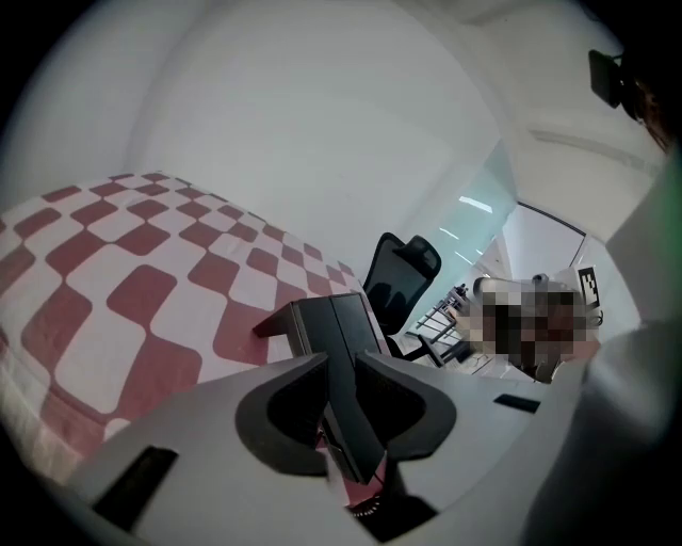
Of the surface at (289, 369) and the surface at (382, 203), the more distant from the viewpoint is the surface at (382, 203).
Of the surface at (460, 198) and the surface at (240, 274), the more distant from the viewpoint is the surface at (460, 198).
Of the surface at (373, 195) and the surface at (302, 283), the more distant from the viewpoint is the surface at (373, 195).
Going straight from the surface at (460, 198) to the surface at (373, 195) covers 31.7 inches.
